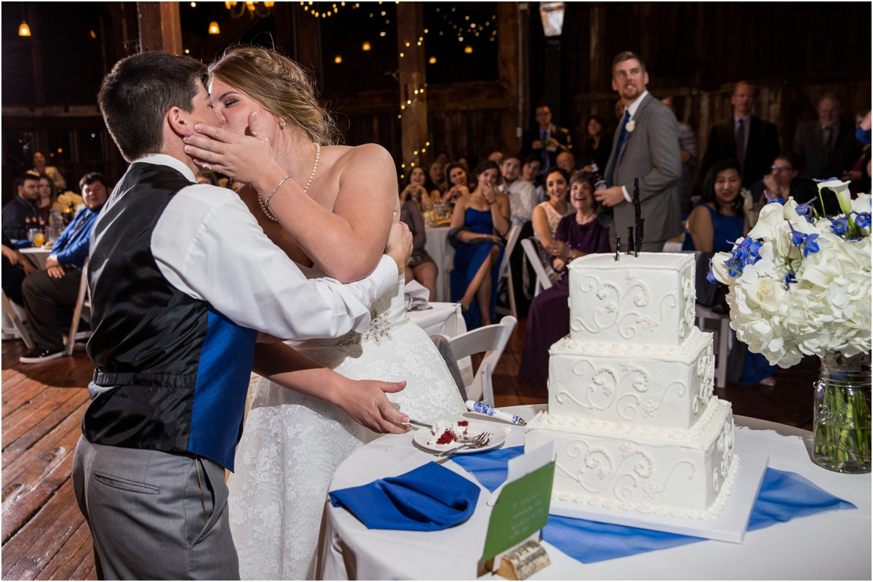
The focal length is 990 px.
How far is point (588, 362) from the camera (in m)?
1.444
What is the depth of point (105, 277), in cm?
150.9
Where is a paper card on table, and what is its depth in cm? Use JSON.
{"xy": [521, 502], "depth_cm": 127.9}
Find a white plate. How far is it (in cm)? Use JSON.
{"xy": [471, 432], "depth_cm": 176.1}
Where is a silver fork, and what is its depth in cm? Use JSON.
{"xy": [471, 443], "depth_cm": 171.0}
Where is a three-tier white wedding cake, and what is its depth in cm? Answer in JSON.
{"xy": [636, 394], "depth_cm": 141.9}
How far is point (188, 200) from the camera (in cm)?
151.0
